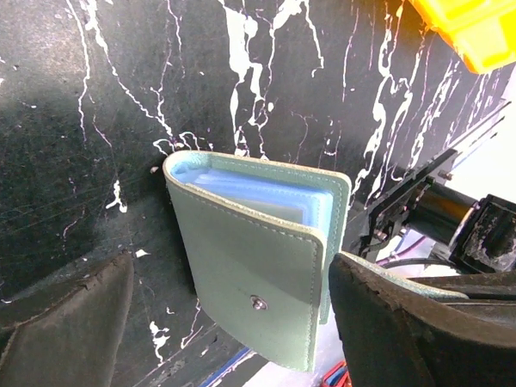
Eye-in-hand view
Which side of the orange bin seen at (465, 19) would you tap to send it away from the middle of the picture, left or right?
Answer: left
If a crop mistakenly cut the part of the orange bin seen at (465, 19) out of the photo, which half was kept, right or left?
Answer: left
